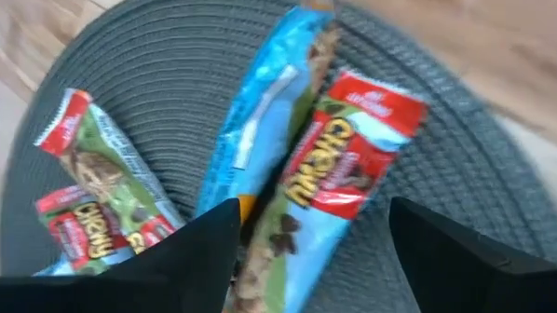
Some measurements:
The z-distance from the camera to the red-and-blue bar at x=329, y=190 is 10.2 cm.
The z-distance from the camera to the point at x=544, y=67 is 9.5 cm.
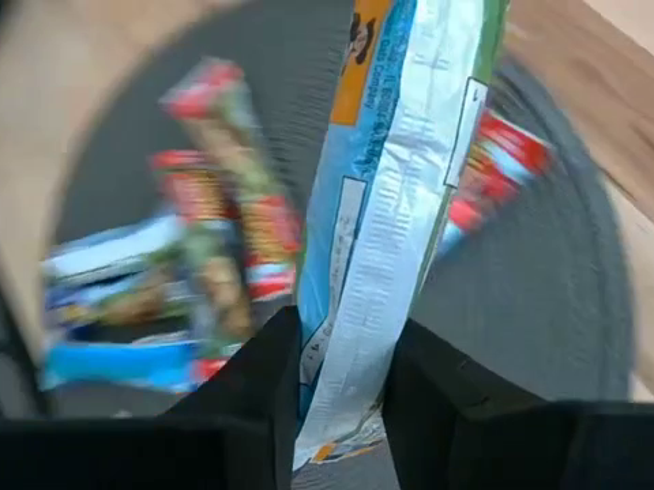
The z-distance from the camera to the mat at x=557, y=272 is 19.8 cm.
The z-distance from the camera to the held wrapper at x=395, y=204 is 7.8 cm.
